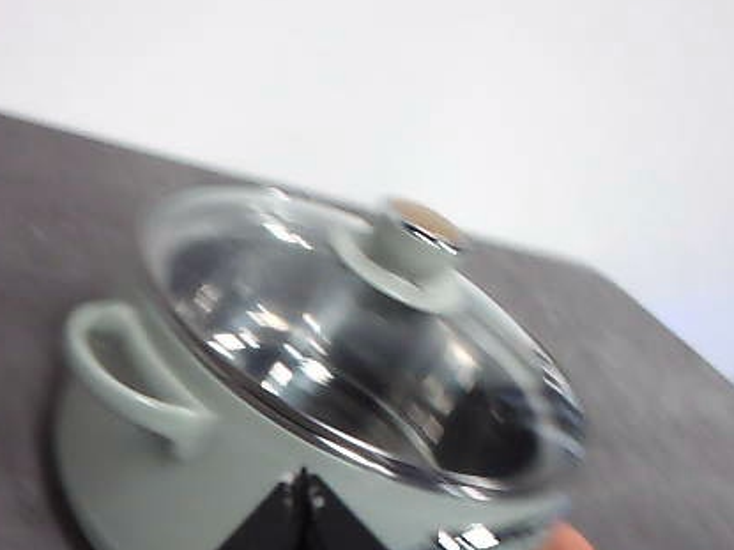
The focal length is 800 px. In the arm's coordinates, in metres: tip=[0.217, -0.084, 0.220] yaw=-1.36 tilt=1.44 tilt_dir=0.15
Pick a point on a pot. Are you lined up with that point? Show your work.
Pot: at (138, 481)
Where the gripper would land if lowered vertically: below the image
Offset right in the image ≈ -0.012 m
Offset up in the image ≈ 0.154 m
Image right, in the arm's axes = (cos(yaw), sin(yaw)) = (cos(-1.36), sin(-1.36)) = (0.209, -0.978)
Image up, in the arm's axes = (-sin(yaw), cos(yaw)) = (0.978, 0.209)
Move = offset right · image right + offset up · image up = -0.012 · (0.209, -0.978) + 0.154 · (0.978, 0.209) = (0.148, 0.044) m
Goal = tip + move = (0.217, -0.084) + (0.148, 0.044) = (0.365, -0.040) m
Length of the move = √(0.148² + 0.044²) = 0.154 m
Lined up (within 0.02 m)? 0.154 ≥ 0.02, so no
